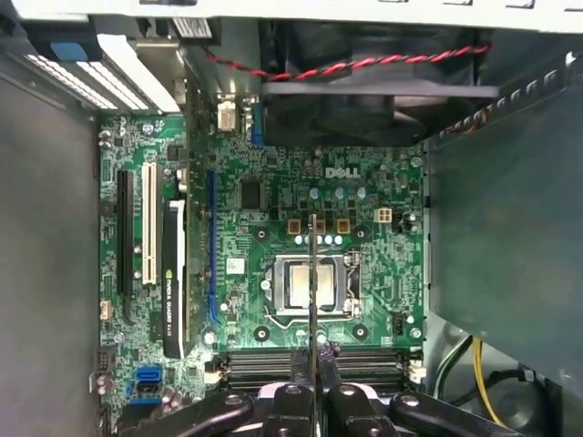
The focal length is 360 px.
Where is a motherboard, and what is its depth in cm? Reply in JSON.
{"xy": [207, 207], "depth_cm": 24.5}
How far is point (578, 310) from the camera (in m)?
0.146
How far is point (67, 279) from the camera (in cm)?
23.1
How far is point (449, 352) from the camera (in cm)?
27.4
